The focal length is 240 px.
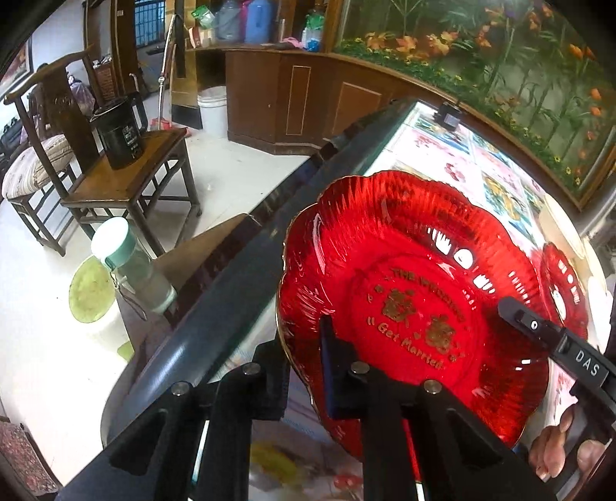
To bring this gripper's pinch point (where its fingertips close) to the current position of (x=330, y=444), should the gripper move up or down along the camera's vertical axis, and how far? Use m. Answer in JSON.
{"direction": "down", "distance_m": 0.062}

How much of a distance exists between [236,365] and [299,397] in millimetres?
39

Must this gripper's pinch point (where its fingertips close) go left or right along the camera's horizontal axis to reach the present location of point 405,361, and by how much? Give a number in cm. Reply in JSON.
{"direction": "right", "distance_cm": 6.3}

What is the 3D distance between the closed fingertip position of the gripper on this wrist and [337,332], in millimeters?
21

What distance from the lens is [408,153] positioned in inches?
11.00

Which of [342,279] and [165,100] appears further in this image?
[165,100]

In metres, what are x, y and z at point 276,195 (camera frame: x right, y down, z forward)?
(-0.026, -0.059, 0.206)

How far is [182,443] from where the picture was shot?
1.85 inches

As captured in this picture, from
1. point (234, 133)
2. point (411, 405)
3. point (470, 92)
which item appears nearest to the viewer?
point (411, 405)

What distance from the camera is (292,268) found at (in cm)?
12.4

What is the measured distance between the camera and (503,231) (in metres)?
0.15

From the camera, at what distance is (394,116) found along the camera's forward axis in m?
0.36

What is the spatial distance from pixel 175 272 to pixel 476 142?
0.73 meters

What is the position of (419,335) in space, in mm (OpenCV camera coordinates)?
(76, 49, 140)

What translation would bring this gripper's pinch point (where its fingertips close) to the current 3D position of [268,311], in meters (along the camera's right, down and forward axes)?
(-0.022, -0.005, 0.010)

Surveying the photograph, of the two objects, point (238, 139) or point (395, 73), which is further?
point (238, 139)

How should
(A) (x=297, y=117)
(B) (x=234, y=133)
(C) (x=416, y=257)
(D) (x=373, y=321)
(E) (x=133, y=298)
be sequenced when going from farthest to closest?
(B) (x=234, y=133), (A) (x=297, y=117), (E) (x=133, y=298), (C) (x=416, y=257), (D) (x=373, y=321)

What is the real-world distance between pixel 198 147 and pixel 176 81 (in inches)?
27.24

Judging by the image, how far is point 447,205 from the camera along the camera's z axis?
170 millimetres

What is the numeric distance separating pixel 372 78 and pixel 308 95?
388 millimetres

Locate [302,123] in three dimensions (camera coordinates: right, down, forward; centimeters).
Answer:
(-1.5, -85.8, 129.9)

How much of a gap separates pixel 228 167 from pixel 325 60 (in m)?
0.87

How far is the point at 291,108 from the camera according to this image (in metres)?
1.20

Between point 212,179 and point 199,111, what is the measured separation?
76.8cm

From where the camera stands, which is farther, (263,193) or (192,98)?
(192,98)

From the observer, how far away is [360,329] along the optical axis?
139 mm

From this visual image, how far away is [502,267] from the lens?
0.490 feet
